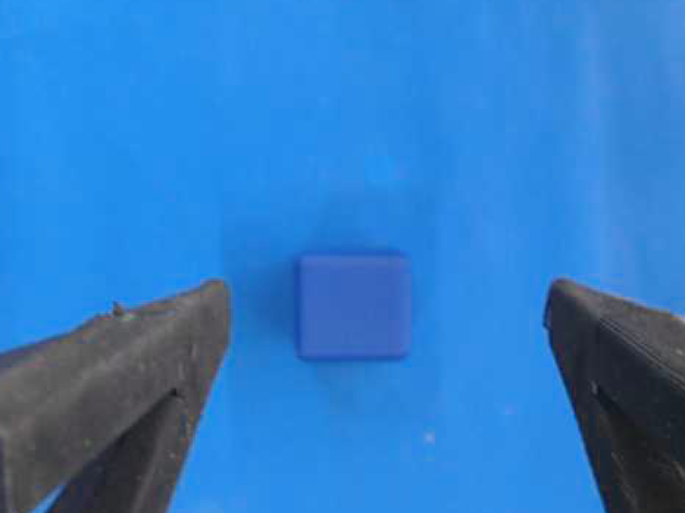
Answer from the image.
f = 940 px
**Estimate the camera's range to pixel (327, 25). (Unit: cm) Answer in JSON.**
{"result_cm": 35.4}

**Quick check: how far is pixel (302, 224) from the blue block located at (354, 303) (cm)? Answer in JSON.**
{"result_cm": 5.9}

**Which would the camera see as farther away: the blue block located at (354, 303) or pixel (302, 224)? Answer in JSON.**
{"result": "pixel (302, 224)"}

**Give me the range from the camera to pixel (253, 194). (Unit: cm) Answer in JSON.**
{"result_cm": 35.6}

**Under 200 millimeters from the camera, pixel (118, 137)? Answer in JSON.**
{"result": false}

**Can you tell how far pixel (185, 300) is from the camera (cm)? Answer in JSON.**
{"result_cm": 14.9}

